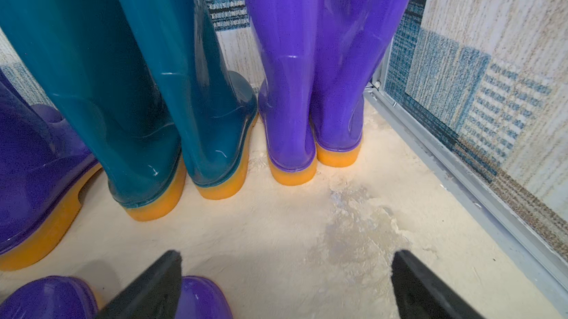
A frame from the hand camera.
Q1. tcp to the metal frame rail at (x=460, y=175) along the approach axis, how far
Give it in inches. Digits only.
A1. 7.2

Q2. Does the end effector need a leftward or rightward shift to align with the metal frame rail at (x=460, y=175)?
A2. right

